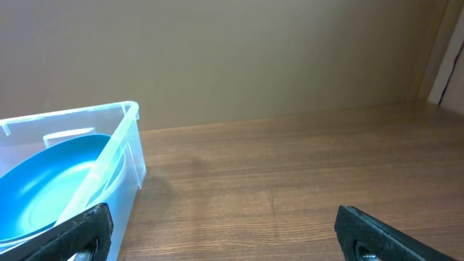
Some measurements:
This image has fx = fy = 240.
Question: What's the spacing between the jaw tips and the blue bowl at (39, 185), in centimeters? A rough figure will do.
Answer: 43 centimetres

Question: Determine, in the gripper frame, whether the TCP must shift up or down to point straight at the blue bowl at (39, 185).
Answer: down

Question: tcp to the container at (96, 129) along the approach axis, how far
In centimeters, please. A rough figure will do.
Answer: 32 centimetres

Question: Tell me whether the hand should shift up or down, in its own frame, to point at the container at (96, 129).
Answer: down

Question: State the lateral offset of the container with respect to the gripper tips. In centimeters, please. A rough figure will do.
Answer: 25 centimetres to the left

